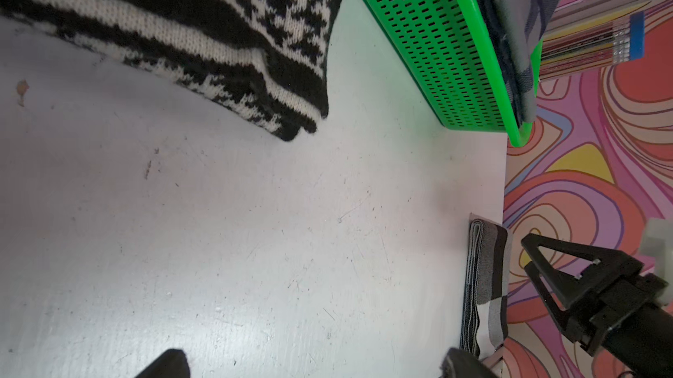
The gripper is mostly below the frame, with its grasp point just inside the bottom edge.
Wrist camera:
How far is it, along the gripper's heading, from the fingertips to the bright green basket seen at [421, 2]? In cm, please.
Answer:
24.0 centimetres
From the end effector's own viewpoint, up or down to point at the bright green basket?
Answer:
up
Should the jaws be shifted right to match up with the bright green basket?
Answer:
yes
